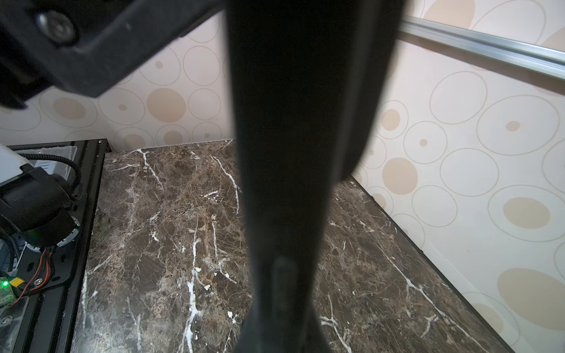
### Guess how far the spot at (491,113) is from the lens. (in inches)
15.6

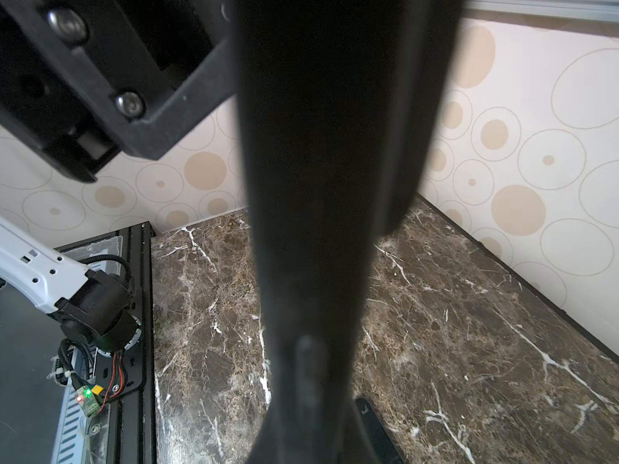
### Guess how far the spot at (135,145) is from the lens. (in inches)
3.4

